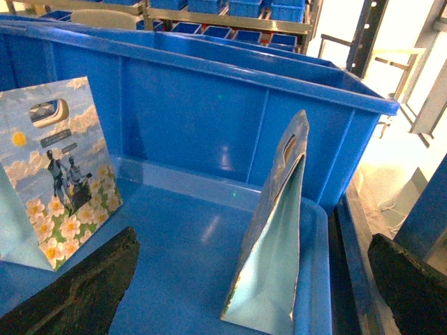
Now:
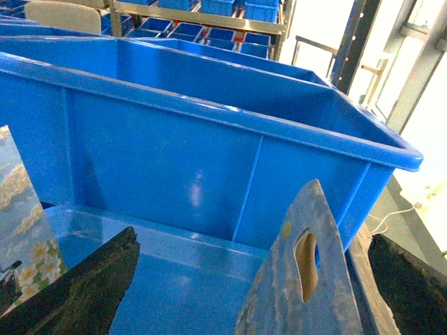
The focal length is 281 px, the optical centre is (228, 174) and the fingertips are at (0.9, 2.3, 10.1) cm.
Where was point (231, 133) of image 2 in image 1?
[244, 88]
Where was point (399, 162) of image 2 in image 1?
[379, 108]
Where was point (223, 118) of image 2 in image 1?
[238, 75]
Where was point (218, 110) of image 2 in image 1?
[234, 69]
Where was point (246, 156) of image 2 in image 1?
[256, 107]
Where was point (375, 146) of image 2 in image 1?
[357, 95]
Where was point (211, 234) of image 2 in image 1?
[228, 177]
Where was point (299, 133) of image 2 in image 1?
[298, 86]
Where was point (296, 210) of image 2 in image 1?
[287, 130]
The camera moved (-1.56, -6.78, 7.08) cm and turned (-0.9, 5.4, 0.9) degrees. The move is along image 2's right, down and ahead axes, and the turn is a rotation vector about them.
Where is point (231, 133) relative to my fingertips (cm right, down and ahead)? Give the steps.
Match in image 1: (244, 88)
Lens distortion: small
With the camera's turn undone = (244, 88) rotated by (0.9, -5.4, -0.9) degrees = (216, 83)
Parallax in y = 83 - 133 = -50 px
Pixels from centre = 83 - 174 = -91 px
Depth = (focal length * move down - pixels from centre * move ahead) / parallax = (281 * (-6.78) - (-91) * 7.08) / (-50) = (-1905.18 - (-644.28)) / (-50) = -1260.9 / (-50) = 25.2 cm
Right of the camera = (x - centre x) * depth / focal length = (231 - 228) * 25.2 / 281 = 0.3 cm
Down from the camera = (y - centre y) * depth / focal length = (133 - 174) * 25.2 / 281 = -3.7 cm
Offset = (right, down, depth) - fingertips = (0.3, -3.7, 25.2) - (0.9, 2.3, 10.1) = (-0.6, -6.0, 15.1) cm
If I closed now, would that point be between the fingertips? no
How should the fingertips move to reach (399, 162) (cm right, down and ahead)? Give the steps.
Match in image 1: (379, 108)
Lens distortion: small
With the camera's turn undone = (379, 108) rotated by (0.9, -5.4, -0.9) degrees = (346, 104)
Parallax in y = 104 - 162 = -58 px
Pixels from centre = 104 - 174 = -70 px
Depth = (focal length * move down - pixels from centre * move ahead) / parallax = (281 * (-6.78) - (-70) * 7.08) / (-58) = (-1905.18 - (-495.6)) / (-58) = -1409.58 / (-58) = 24.3 cm
Right of the camera ~ 15.0 cm
Down from the camera ~ -1.0 cm
Offset = (right, down, depth) - fingertips = (15.0, -1.0, 24.3) - (0.9, 2.3, 10.1) = (14.1, -3.3, 14.2) cm
If I closed now, would that point be between the fingertips? no
